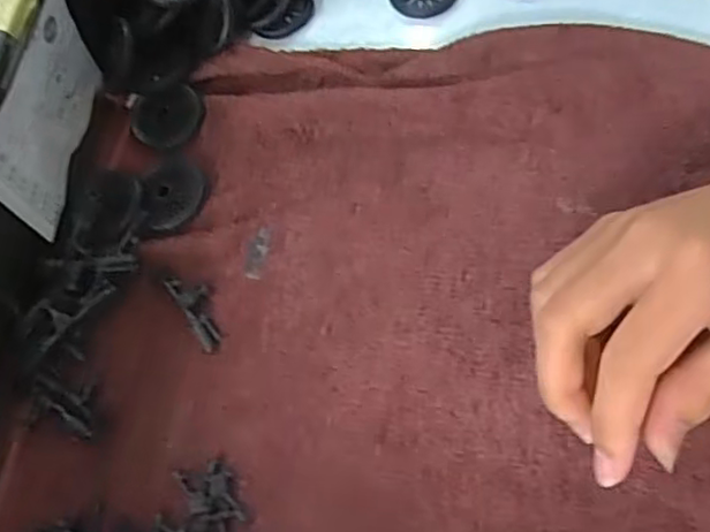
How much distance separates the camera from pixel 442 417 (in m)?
0.303

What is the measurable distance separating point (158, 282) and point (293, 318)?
2.55 inches

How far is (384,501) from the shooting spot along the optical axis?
0.961ft

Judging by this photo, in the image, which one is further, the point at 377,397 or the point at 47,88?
the point at 47,88

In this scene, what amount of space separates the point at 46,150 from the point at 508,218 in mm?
218

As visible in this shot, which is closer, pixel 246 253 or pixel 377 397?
pixel 377 397

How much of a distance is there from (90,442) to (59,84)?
168 mm

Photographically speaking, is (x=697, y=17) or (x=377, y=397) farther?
(x=697, y=17)

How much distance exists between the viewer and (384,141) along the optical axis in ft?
1.154

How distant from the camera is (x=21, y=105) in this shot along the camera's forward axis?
321 millimetres

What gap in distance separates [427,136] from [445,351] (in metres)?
0.105

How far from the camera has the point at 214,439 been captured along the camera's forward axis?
312 millimetres

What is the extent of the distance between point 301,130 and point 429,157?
0.066 meters

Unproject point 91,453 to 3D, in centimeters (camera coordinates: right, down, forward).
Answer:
(-10.8, 7.5, 31.8)

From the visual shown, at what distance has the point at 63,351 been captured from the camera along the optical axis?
0.332m

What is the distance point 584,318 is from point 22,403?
9.24 inches

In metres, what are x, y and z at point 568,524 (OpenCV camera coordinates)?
(0.080, 0.094, 0.283)

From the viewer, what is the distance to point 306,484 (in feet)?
0.986

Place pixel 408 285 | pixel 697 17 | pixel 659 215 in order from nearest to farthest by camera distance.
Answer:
1. pixel 659 215
2. pixel 408 285
3. pixel 697 17

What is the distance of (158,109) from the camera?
371 mm

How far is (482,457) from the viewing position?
29.5 cm

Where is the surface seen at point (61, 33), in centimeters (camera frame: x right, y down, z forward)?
(-14.1, -11.2, 34.5)

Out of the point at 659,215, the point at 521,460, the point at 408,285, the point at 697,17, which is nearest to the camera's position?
the point at 659,215
